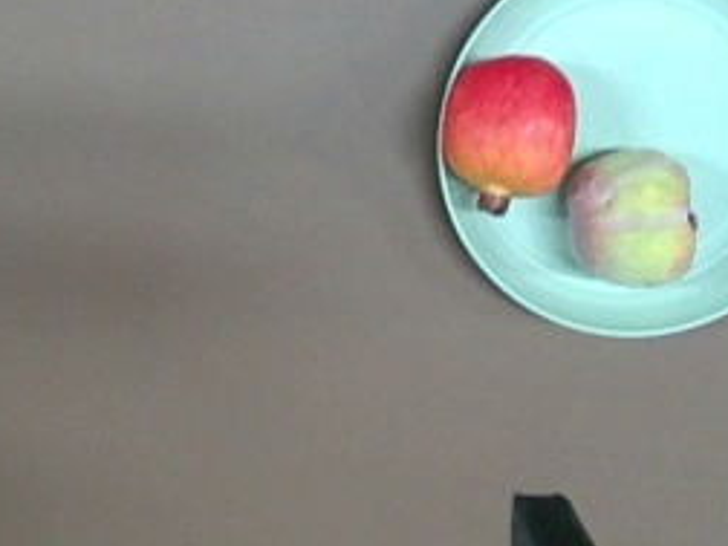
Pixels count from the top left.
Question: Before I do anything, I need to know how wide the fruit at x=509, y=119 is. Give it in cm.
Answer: 6.7 cm.

